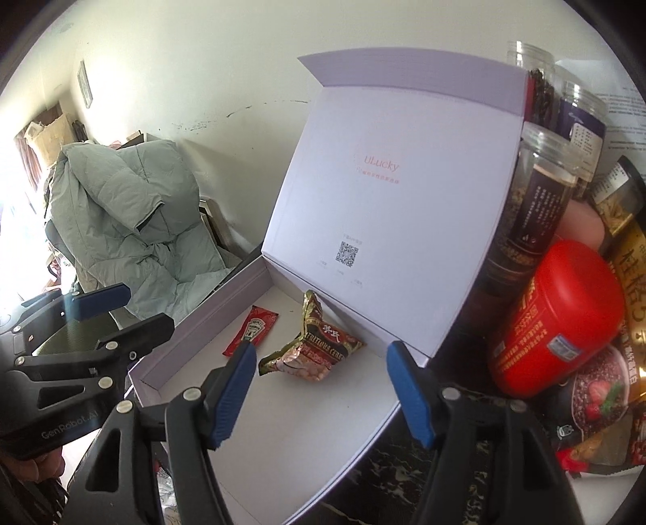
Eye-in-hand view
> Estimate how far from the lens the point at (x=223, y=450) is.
0.196 metres
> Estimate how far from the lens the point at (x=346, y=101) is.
0.215 metres
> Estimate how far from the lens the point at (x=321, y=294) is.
0.250 metres
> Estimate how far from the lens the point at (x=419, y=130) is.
0.177 metres
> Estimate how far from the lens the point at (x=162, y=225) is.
0.627 metres
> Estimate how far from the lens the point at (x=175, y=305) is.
0.628 metres
